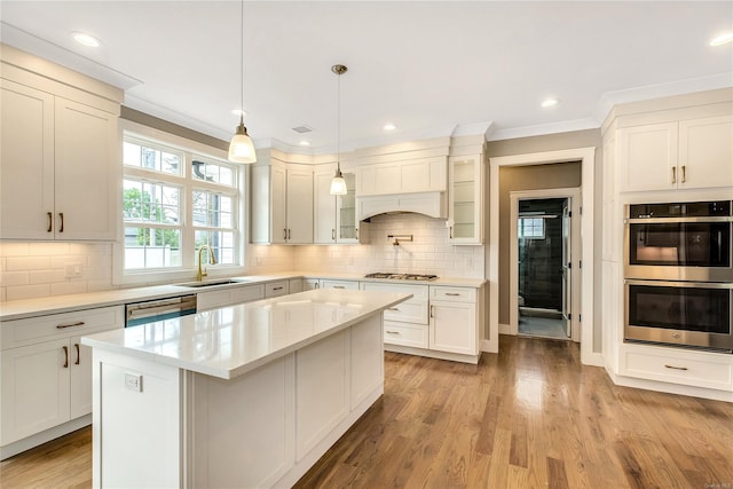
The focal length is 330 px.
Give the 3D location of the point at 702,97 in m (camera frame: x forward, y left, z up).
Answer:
(2.84, -2.86, 1.25)

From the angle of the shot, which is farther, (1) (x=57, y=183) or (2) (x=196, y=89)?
(2) (x=196, y=89)

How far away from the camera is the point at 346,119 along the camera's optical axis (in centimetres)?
367

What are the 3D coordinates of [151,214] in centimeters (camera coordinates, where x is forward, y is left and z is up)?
(348, 224, 31)

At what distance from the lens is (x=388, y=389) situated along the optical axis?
10.1 ft

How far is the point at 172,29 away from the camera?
2.13 metres

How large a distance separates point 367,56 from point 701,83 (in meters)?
2.82

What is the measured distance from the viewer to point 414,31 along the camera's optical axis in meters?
2.14

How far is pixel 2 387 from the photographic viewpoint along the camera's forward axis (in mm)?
1984

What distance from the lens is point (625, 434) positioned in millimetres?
2352

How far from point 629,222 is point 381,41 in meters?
2.71

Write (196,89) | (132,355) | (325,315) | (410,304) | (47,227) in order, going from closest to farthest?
(132,355)
(325,315)
(47,227)
(196,89)
(410,304)

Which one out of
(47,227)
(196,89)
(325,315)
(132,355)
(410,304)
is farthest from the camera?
(410,304)

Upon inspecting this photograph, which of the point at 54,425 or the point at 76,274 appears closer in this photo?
the point at 54,425

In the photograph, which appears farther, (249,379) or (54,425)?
(54,425)

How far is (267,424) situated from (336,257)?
139 inches

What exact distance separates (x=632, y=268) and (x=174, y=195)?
471 centimetres

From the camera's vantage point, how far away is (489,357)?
3965mm

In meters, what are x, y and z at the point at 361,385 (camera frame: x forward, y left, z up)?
(2.55, 0.04, -1.08)

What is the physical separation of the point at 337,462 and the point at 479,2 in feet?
9.30

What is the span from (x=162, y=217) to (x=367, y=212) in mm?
2369

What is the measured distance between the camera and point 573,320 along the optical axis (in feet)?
15.5

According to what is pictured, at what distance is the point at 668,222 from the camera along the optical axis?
2908 millimetres
